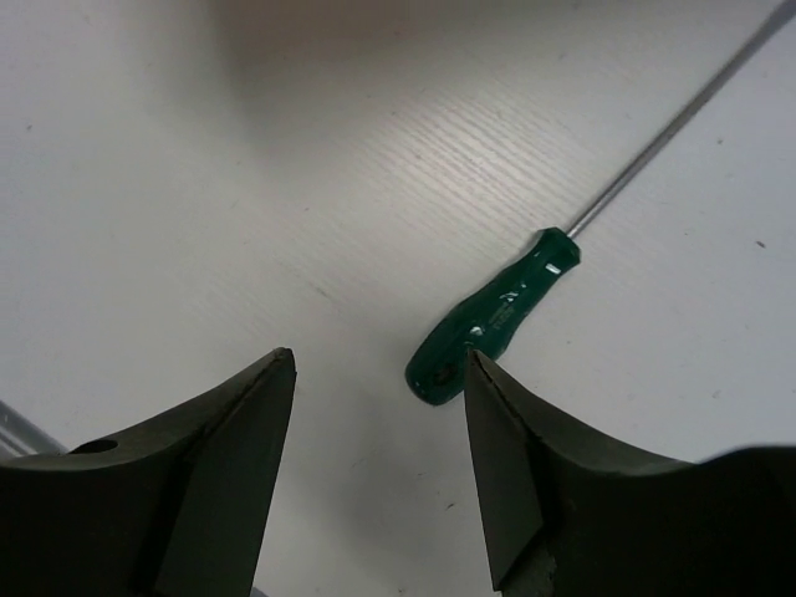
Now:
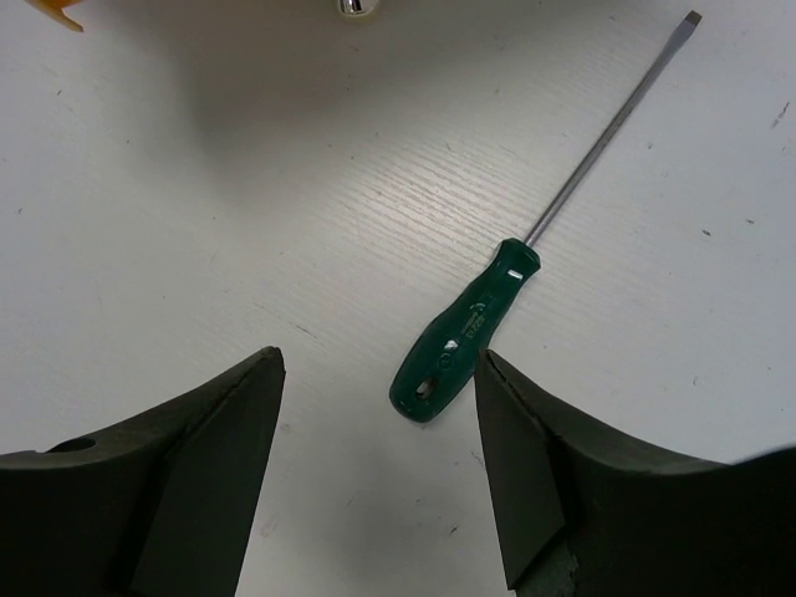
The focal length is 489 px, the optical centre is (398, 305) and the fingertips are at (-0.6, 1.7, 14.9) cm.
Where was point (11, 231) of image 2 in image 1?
[19, 150]
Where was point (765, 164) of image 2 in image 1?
out of view
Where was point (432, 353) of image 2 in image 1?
[453, 339]
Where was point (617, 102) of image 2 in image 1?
[694, 87]
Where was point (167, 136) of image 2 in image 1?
[191, 64]
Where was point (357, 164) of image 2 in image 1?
[397, 121]
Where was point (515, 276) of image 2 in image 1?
[553, 271]
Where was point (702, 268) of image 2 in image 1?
[747, 281]
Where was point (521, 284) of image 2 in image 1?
[557, 278]
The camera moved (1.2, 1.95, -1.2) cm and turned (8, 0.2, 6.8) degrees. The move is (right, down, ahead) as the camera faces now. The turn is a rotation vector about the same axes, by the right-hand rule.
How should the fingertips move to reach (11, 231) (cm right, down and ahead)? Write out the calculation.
In image 1: (19, 150)
Lens distortion: small
Without the rotation = (19, 150) rotated by (-8, -0.2, -6.8) degrees = (15, 266)
Shift in y = 266 - 231 = 35 px
Pixels from centre = 266 - 305 = -39 px
Depth = (focal length * move down - pixels from centre * move ahead) / shift = (489 * 1.95 - (-39) * (-1.2)) / 35 = (953.55 - 46.8) / 35 = 906.75 / 35 = 25.9 cm
Right of the camera ~ -20.8 cm
Down from the camera ~ -4.0 cm
Offset = (right, down, depth) - fingertips = (-20.8, -4.0, 25.9) - (-0.6, 1.7, 14.9) = (-20.2, -5.7, 11.0) cm
Between the fingers? no
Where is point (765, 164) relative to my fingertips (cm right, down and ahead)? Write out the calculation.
In image 1: out of view, so can't triangulate
Depth by eye ~ 23.8 cm
Right of the camera ~ 18.2 cm
Down from the camera ~ -7.0 cm
Offset = (right, down, depth) - fingertips = (18.2, -7.0, 23.8) - (-0.6, 1.7, 14.9) = (18.8, -8.7, 8.9) cm
Between the fingers? no
